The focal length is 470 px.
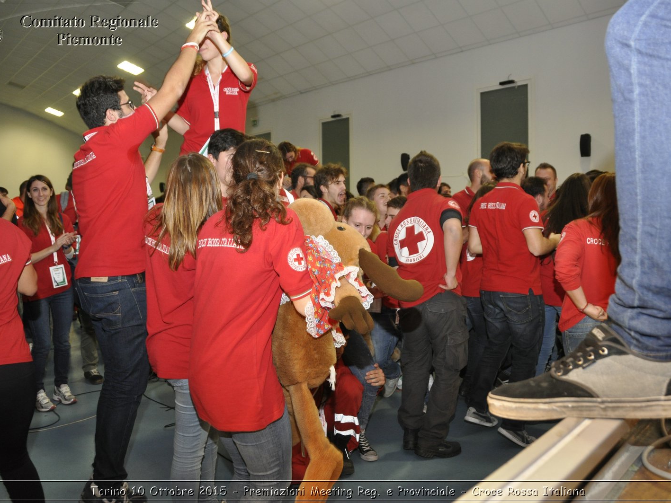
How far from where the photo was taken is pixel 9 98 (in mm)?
17987

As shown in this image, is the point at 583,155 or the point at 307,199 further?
the point at 583,155

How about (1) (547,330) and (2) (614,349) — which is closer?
(2) (614,349)

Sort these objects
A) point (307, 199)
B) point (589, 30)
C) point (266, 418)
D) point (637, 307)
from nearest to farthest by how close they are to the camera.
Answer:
point (637, 307), point (266, 418), point (307, 199), point (589, 30)

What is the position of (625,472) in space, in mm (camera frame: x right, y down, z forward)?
(658, 502, 1067)

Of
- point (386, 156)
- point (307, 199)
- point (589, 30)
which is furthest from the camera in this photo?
point (386, 156)

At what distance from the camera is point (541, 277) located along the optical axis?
13.5ft

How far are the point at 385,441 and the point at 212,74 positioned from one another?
285cm

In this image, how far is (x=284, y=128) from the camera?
1410 centimetres

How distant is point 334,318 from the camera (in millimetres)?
1705

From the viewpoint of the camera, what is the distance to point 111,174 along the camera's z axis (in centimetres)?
228

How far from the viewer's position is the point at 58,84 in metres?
15.7

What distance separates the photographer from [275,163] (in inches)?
76.0

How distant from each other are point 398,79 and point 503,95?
107 inches

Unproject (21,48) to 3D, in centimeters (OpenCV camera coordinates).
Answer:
(-834, -538, 1259)

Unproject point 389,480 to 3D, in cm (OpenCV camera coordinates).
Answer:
(34, 144, 298)

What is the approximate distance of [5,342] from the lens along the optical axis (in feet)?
6.66

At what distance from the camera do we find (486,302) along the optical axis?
3820 millimetres

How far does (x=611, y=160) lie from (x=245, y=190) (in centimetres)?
808

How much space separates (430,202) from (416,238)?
0.29 metres

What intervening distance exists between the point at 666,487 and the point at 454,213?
2.64m

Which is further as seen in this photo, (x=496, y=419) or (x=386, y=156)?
(x=386, y=156)

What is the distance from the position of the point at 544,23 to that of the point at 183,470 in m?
9.38
